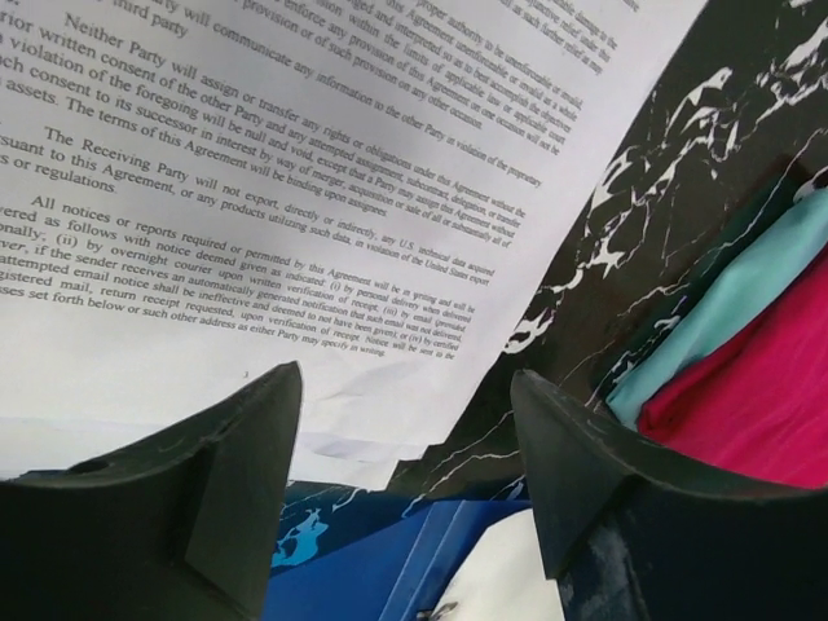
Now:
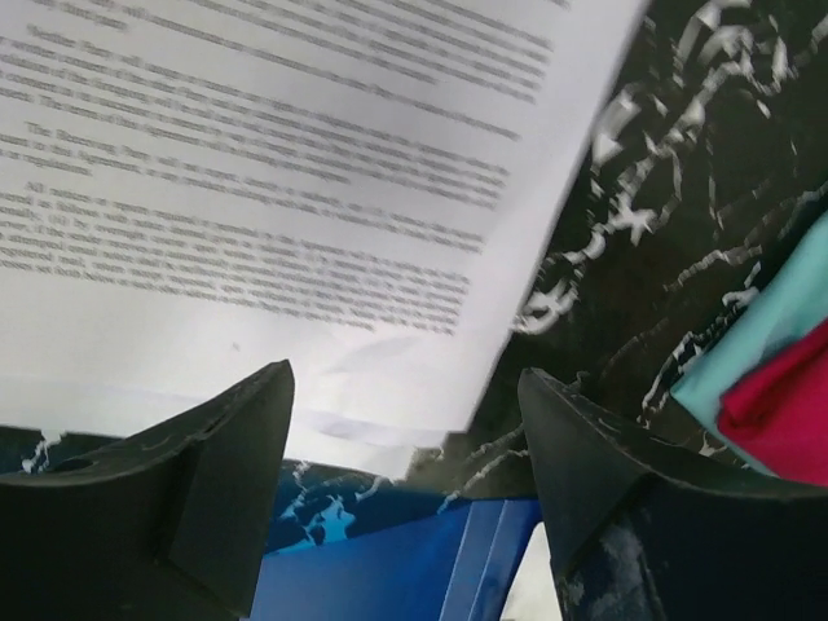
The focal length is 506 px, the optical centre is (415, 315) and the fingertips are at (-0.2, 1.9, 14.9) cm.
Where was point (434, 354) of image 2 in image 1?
[433, 376]
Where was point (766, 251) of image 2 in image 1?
[692, 287]
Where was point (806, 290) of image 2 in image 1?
[714, 318]
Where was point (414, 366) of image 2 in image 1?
[414, 388]
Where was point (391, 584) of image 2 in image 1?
[349, 584]
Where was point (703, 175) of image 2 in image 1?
[664, 225]
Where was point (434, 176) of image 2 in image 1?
[464, 215]
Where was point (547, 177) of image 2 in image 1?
[555, 221]
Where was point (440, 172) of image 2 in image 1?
[470, 212]
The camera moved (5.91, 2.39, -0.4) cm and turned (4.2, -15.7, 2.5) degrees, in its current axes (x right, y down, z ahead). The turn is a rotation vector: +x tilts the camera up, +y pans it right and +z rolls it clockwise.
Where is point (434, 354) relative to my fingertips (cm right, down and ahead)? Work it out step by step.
Match in image 1: (433, 376)
Lens distortion: small
Without the rotation = (433, 376) rotated by (-4.2, 15.7, -2.5) degrees = (582, 414)
Parallax in x = 582 − 434 = 148 px
Pixels from centre = 582 − 415 = 167 px
Depth = (focal length × move right − pixels from centre × move ahead) / parallax = (506 × 5.91 − 167 × (-0.4)) / 148 = (2990.46 − (-66.8)) / 148 = 3057.26 / 148 = 20.7 cm
Right of the camera = (x − centre x) × depth / focal length = (434 − 415) × 20.7 / 506 = 0.8 cm
Down from the camera = (y − centre y) × depth / focal length = (354 − 315) × 20.7 / 506 = 1.6 cm
Offset = (right, down, depth) − fingertips = (0.8, 1.6, 20.7) − (-0.2, 1.9, 14.9) = (1.0, -0.3, 5.8) cm
If I closed now, would that point be between the fingertips? no
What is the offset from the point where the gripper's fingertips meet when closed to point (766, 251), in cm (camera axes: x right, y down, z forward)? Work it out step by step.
Match in image 1: (692, 287)
Lens distortion: small
Without the rotation = (692, 287) rotated by (-4.2, 15.7, -2.5) degrees = (908, 304)
Parallax in x = 908 − 766 = 142 px
Pixels from centre = 908 − 415 = 493 px
Depth = (focal length × move right − pixels from centre × move ahead) / parallax = (506 × 5.91 − 493 × (-0.4)) / 142 = (2990.46 − (-197.2)) / 142 = 3187.66 / 142 = 22.4 cm
Right of the camera ≈ 15.7 cm
Down from the camera ≈ -2.9 cm
Offset = (right, down, depth) − fingertips = (15.7, -2.9, 22.4) − (-0.2, 1.9, 14.9) = (15.9, -4.8, 7.5) cm
If I closed now, would that point be between the fingertips? no
